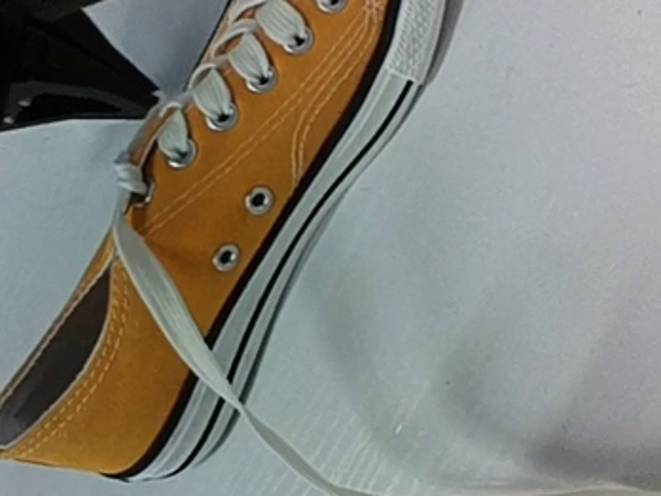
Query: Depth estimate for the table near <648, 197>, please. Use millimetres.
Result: That's 175 mm.
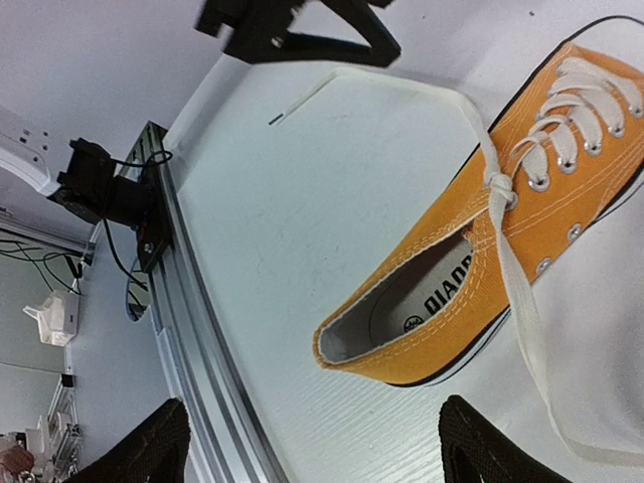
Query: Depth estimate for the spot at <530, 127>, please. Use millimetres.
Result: That's 135 mm.
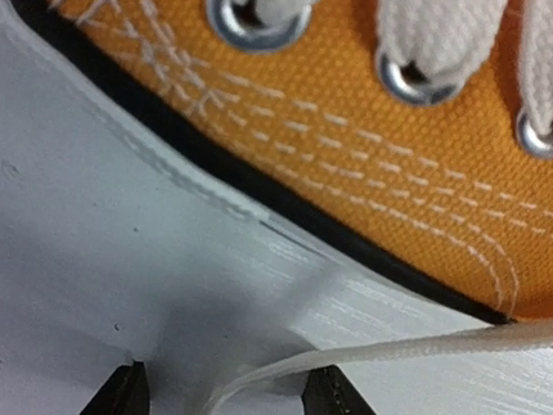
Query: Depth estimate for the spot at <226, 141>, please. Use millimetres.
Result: That's 49 mm.
